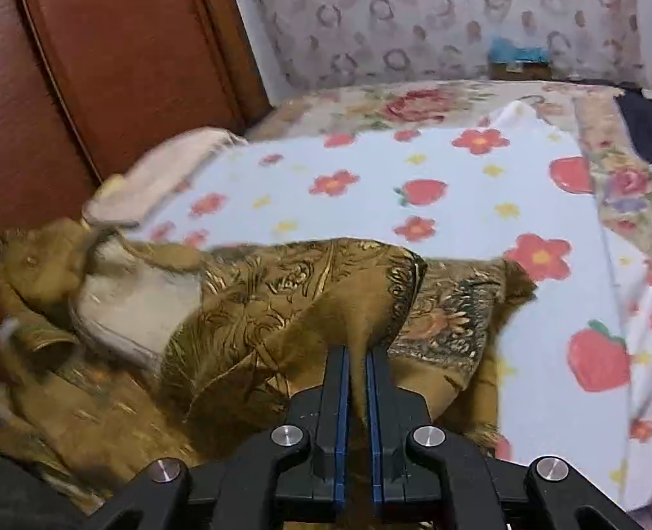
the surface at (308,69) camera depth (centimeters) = 231
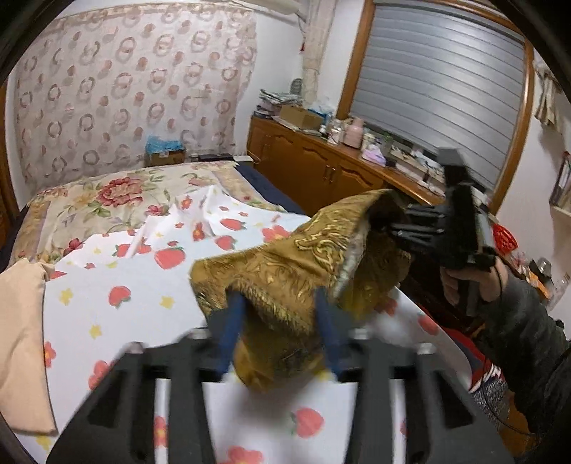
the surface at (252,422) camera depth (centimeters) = 15
